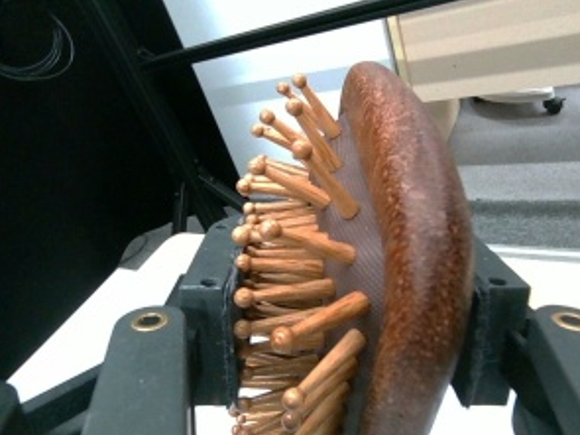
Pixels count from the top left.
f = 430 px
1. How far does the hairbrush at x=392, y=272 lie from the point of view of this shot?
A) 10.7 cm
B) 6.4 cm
B
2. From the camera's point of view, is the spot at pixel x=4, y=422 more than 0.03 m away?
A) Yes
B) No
A
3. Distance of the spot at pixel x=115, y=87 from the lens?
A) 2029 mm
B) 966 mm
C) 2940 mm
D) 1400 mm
D
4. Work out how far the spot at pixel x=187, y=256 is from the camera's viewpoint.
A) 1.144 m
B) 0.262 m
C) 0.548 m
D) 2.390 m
C
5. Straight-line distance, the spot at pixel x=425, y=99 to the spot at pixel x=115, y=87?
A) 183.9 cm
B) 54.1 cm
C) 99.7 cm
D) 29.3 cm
C
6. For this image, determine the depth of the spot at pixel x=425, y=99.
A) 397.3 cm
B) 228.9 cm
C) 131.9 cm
C
